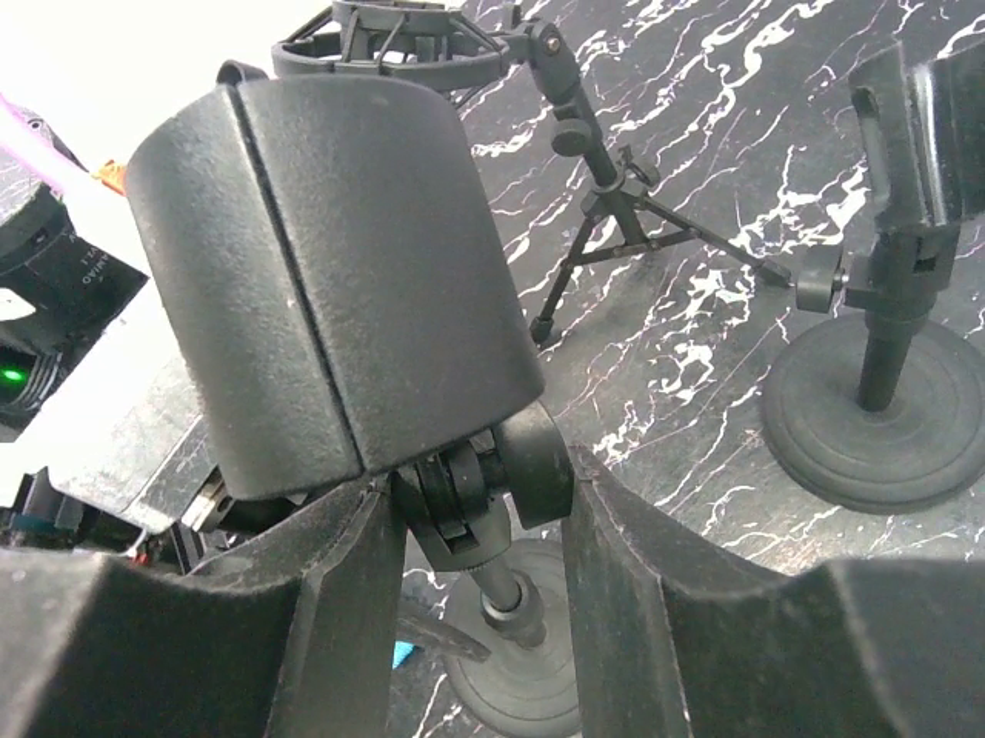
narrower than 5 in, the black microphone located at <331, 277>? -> yes
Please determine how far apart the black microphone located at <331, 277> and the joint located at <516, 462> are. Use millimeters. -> approx. 55 mm
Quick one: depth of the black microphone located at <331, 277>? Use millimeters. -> approx. 91 mm
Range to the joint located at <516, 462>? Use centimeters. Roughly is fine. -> approx. 13 cm
